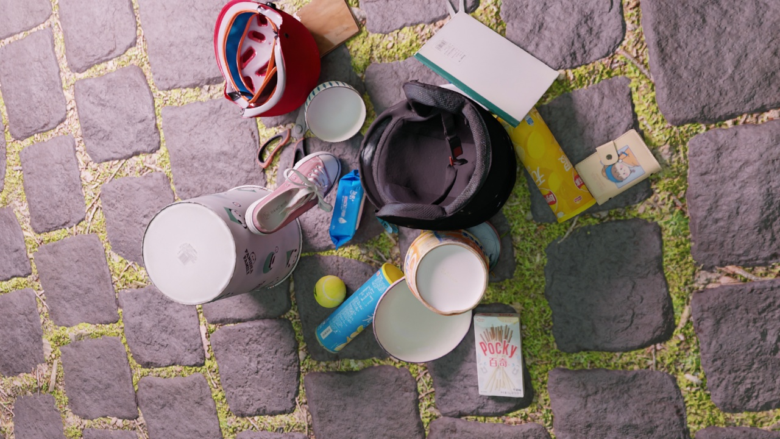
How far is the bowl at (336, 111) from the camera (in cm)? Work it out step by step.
Opposite edges: (335, 81), (335, 142)
Real size ~ 11.7 cm
Apparent size = 142 - 81 = 61 px
Focal length ~ 560 px
Distance = focal length * real size / apparent size = 560 * 11.7 / 61 = 107.4 cm
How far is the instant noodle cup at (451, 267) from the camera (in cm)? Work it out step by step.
Opposite edges: (403, 271), (488, 271)
Real size ~ 14.3 cm
Apparent size = 488 - 403 = 85 px
Distance = focal length * real size / apparent size = 560 * 14.3 / 85 = 94.2 cm
